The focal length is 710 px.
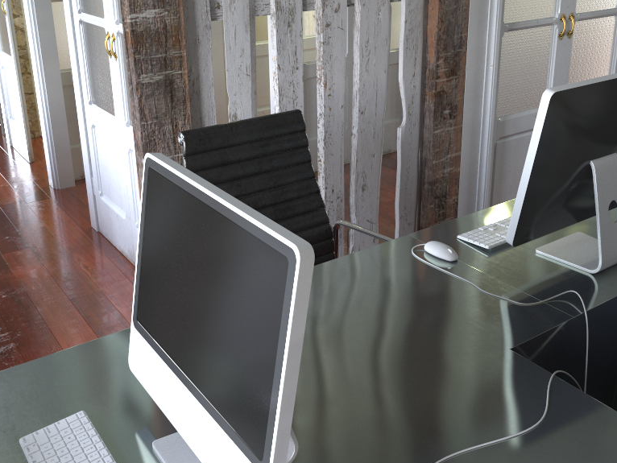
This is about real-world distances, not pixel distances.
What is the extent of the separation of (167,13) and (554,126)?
1.20m

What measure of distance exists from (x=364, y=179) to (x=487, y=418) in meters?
1.68

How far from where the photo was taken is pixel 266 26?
7.24m

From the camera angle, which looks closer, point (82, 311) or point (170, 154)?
point (170, 154)

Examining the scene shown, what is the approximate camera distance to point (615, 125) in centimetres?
176

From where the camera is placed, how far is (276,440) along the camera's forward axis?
95cm

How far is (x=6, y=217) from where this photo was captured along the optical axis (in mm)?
4093

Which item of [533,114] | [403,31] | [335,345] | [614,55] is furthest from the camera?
[614,55]

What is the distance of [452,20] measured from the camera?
112 inches

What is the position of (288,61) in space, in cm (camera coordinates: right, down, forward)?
(-7, -61, 251)

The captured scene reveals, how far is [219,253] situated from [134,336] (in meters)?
0.38

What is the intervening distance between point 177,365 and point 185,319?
0.09 meters

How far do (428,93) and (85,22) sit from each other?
1.66m

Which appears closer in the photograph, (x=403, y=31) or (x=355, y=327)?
(x=355, y=327)

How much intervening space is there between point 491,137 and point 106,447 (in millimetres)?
2387

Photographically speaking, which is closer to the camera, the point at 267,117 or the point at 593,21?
the point at 267,117

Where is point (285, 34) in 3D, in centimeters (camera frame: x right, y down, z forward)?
(-8, -70, 246)

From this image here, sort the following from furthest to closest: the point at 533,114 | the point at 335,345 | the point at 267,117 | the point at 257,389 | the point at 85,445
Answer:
the point at 533,114 > the point at 267,117 > the point at 335,345 > the point at 85,445 > the point at 257,389

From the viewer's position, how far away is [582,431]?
1.30 metres

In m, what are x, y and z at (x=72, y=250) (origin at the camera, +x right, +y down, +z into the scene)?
(-1.21, 0.10, 3.68)

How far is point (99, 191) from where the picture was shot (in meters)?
3.72

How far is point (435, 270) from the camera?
6.06 feet

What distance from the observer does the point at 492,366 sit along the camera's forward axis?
1470mm
